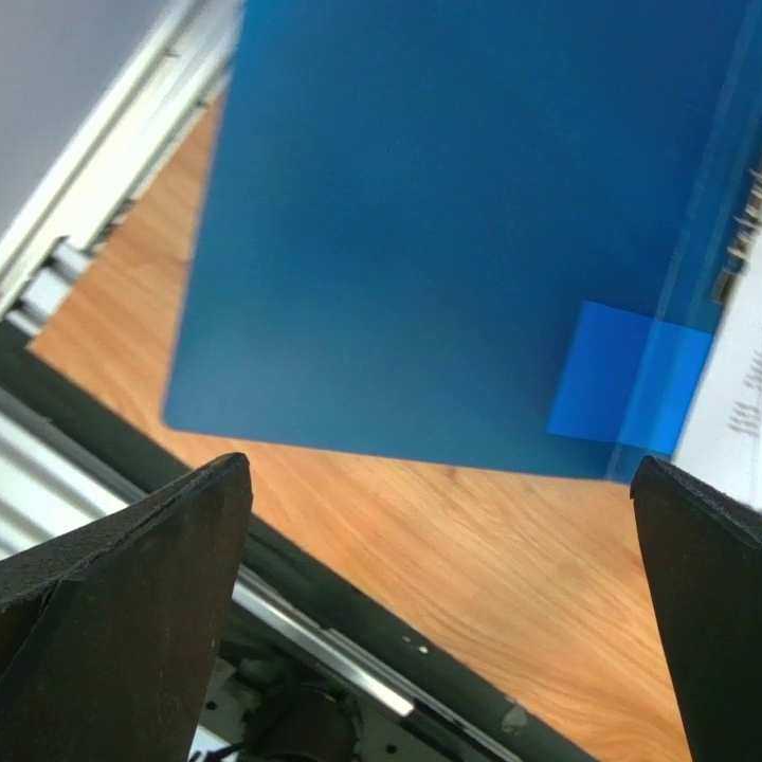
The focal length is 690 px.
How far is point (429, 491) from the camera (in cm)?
38.5
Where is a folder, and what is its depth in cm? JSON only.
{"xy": [494, 173], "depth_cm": 35.3}
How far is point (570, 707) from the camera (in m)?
0.418
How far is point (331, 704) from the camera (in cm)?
38.1
